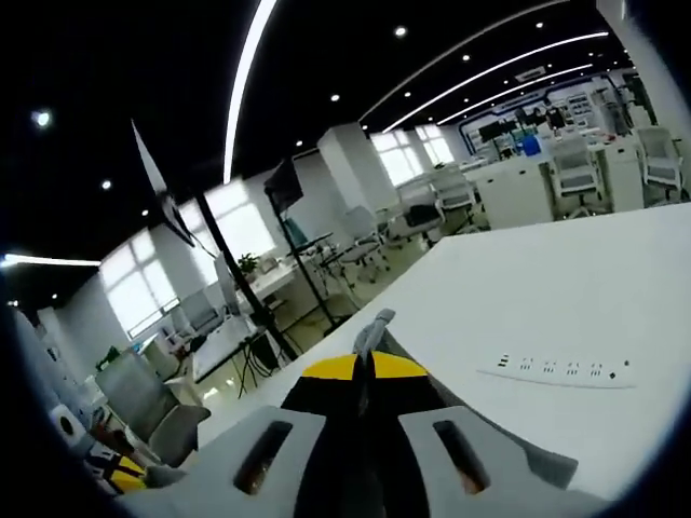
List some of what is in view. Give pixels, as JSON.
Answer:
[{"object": "table", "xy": [605, 291]}, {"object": "white power strip", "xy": [556, 370]}]

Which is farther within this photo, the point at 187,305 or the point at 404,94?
the point at 404,94

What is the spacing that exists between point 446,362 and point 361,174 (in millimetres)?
4285

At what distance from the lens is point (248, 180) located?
4.45m

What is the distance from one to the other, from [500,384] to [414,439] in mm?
321

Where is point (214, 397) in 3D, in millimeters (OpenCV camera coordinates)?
(-1643, 1681, 1837)

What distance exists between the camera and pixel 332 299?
3161mm

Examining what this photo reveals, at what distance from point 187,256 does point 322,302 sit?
145.03 inches

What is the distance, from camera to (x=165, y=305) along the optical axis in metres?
3.36

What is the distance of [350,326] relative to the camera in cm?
65.5

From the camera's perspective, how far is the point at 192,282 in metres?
3.75

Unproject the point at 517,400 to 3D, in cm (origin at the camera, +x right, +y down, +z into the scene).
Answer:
(22.3, 20.8, 20.6)

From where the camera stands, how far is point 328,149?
439.2cm

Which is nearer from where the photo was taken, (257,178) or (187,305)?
(187,305)

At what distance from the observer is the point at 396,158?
5.60m

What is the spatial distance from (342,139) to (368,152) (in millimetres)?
624

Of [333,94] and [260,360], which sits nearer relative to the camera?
[260,360]

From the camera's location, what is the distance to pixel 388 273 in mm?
3045
